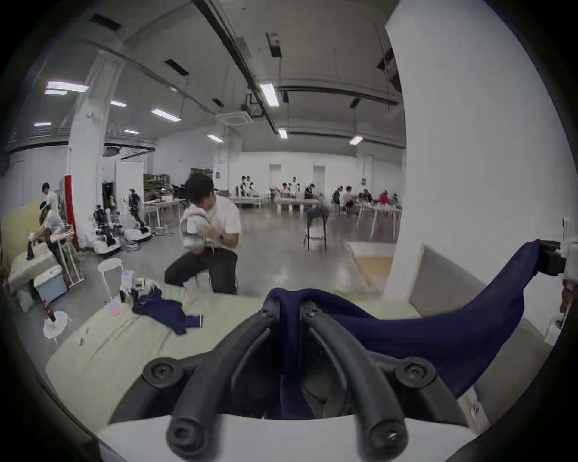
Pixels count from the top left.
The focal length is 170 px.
Distance, point (205,167) to point (277,239) in cm? Reply in plain English. Approximately 595 cm.
distance from camera to point (167,328) in cm? Reply in plain English. 62 cm.
63 cm: is point (221,283) farther than that from the camera? Return a boolean. true
Give me the range from the camera to point (383,246). I need it in cm. Reply in plain English. Estimated at 331 cm.
In the actual world, point (167,328) is how far from point (221,283) in cm? Reply in plain English. About 48 cm, straight-line.
